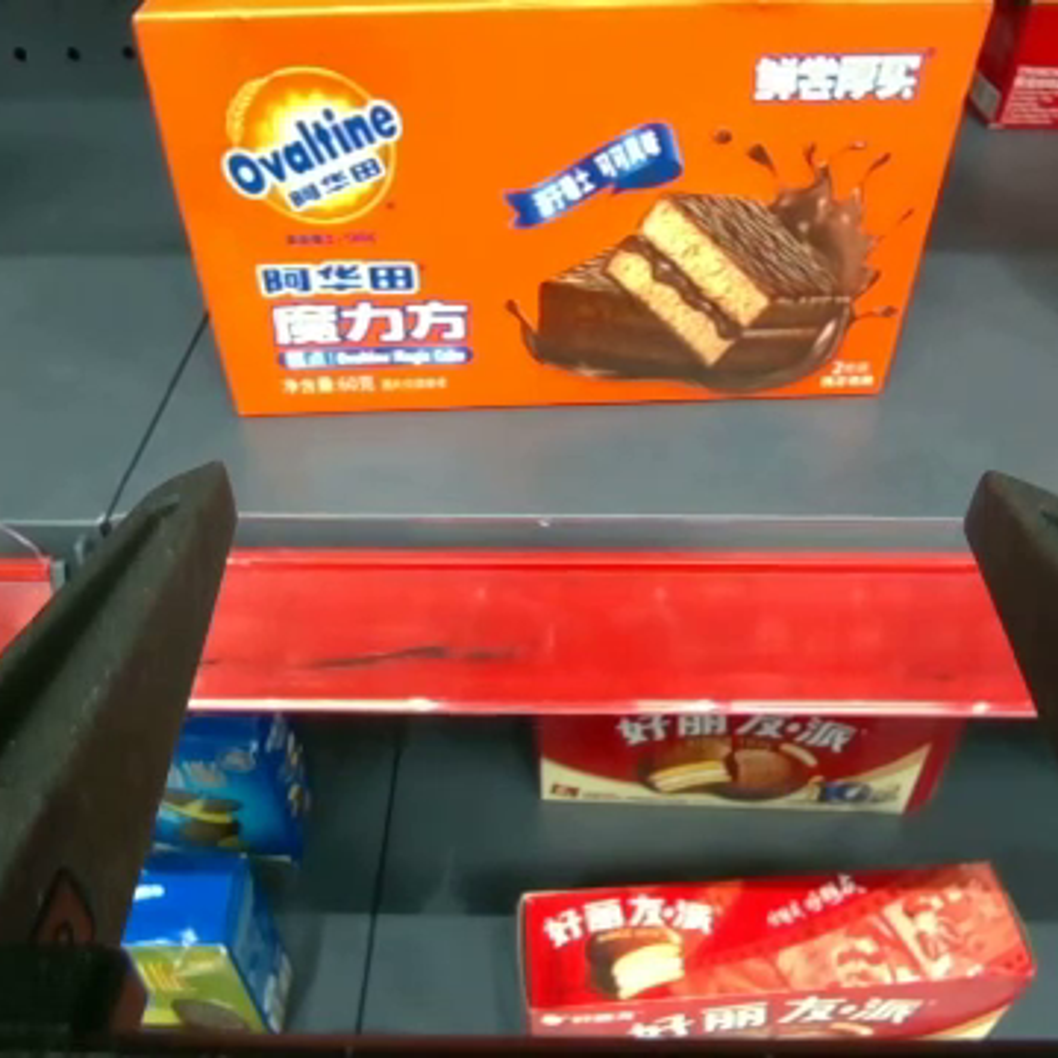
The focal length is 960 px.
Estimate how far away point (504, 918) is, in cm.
58.4
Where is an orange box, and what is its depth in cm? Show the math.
Location: (539, 201)
Edges: (183, 207), (933, 207)
Size in the image = 933 − 183 = 750 px
True size ≈ 17.6 cm
Depth = focal length × true size / size in the image = 960 × 17.6 / 750 = 22.5 cm
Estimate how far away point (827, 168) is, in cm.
22.0
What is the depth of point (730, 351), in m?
0.253
